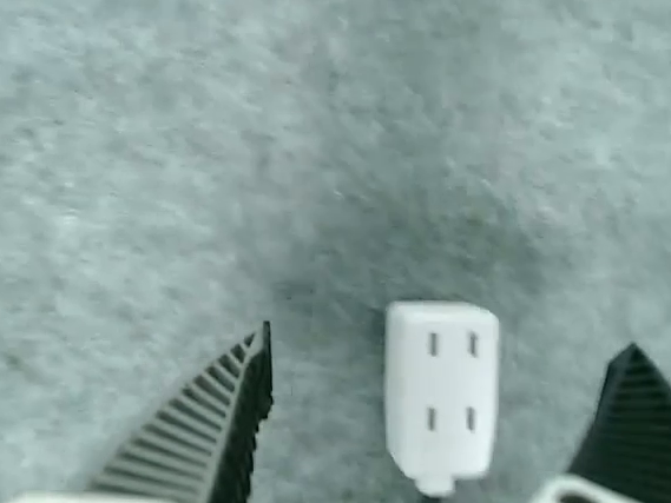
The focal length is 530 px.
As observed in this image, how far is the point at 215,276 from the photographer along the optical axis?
6.60 inches

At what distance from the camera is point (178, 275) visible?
16.7 cm

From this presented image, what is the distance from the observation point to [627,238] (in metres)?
0.182

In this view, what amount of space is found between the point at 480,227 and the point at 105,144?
0.122 meters

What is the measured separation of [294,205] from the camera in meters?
0.170

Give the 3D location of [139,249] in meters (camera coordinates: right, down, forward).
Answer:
(-0.061, -0.001, 0.165)

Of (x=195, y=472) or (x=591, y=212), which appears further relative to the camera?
(x=591, y=212)

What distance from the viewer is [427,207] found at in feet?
0.572

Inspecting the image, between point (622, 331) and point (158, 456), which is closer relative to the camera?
point (158, 456)

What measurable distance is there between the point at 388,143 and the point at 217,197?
0.057m

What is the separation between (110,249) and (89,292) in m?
0.015

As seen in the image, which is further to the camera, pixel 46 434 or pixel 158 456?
pixel 46 434

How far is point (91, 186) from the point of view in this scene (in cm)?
16.2

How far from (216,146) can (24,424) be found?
0.341 feet

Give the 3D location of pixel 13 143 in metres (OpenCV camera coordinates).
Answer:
(-0.098, -0.033, 0.160)

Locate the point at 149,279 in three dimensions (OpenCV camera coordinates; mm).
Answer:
(-58, 9, 166)

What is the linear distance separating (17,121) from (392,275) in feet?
0.410

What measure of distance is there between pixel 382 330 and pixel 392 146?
2.35 inches

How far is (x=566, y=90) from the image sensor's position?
179mm

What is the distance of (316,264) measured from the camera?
0.172 metres

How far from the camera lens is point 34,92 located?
0.160 m
